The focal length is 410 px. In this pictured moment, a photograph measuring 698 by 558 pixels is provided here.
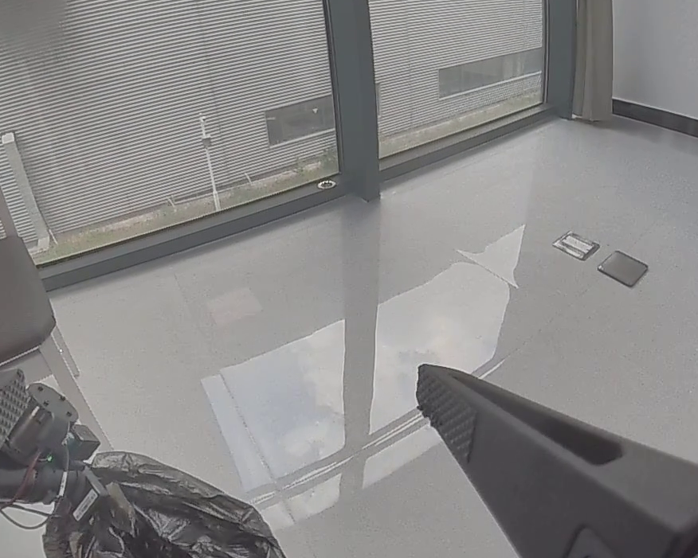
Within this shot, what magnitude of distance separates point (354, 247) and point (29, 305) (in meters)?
1.007

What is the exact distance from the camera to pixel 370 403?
0.907 meters

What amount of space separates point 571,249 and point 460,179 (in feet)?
1.852

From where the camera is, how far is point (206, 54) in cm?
110.8

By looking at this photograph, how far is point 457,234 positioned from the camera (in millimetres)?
1391

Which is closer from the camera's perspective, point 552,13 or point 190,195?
point 190,195

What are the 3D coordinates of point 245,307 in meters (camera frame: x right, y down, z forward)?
(-0.279, 0.085, 1.139)

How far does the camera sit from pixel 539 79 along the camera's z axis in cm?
215.2

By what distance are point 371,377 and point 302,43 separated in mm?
1087

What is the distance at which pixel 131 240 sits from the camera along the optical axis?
1266 millimetres

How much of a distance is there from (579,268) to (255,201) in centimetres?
108.4

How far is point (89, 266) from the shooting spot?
3.866ft

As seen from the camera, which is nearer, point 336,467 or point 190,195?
point 336,467

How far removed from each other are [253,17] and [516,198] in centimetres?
114.5

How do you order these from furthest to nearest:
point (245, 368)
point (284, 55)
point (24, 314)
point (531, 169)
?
point (531, 169)
point (284, 55)
point (245, 368)
point (24, 314)

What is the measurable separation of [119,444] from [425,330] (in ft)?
2.431

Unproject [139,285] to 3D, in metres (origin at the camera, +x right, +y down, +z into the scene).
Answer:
(-0.644, 0.042, 1.199)

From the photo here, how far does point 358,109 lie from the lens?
139.6 cm

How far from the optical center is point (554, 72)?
211.4 centimetres

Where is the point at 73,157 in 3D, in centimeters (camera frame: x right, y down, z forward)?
(-82.4, -34.4, 102.3)

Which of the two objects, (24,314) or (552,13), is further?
(552,13)

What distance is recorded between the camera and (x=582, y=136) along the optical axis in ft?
6.541

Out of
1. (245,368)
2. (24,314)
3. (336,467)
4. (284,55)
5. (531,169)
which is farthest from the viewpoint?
(531,169)
